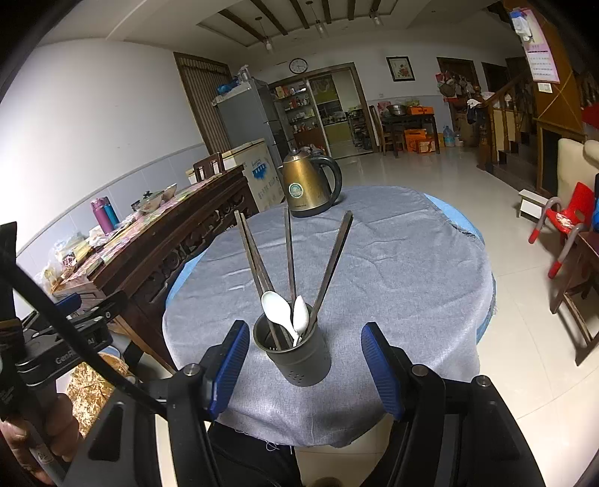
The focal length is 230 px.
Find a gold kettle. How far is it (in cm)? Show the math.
Position in the image: (309, 185)
Edge pixels: (282, 188), (342, 175)
Apparent span = sqrt((342 - 282)^2 + (188 - 175)^2) = 61 px
True span ≈ 20.2 cm
Depth = focal length * true span / apparent span = 230 * 20.2 / 61 = 76.2 cm
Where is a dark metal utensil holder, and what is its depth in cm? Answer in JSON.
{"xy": [296, 356], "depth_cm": 24.3}
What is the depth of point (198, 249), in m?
0.804
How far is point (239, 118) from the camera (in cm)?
262.9
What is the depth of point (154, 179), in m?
1.617
